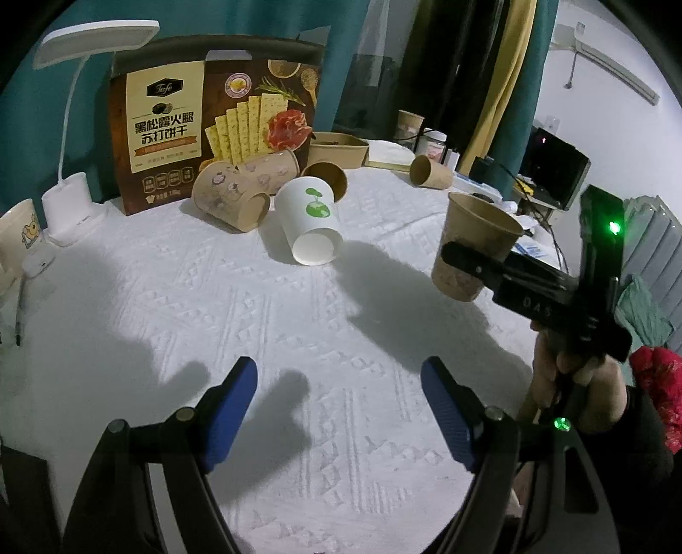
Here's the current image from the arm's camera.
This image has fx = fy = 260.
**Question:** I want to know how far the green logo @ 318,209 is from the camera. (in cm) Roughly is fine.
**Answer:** About 26 centimetres

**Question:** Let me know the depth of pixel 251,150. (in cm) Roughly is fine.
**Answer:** About 36 centimetres

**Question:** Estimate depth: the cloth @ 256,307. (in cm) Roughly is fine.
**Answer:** About 23 centimetres

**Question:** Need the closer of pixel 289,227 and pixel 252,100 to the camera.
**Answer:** Pixel 289,227

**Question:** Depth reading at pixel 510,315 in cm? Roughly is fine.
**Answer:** About 29 centimetres

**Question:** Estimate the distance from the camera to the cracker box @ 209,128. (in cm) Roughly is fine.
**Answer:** About 29 centimetres

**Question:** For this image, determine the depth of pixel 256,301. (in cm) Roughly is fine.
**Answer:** About 23 centimetres

